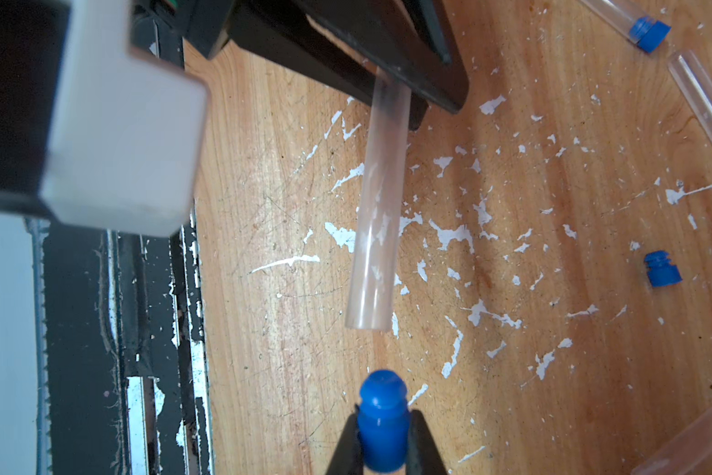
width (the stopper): 1.5cm.
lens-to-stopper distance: 8.3cm.
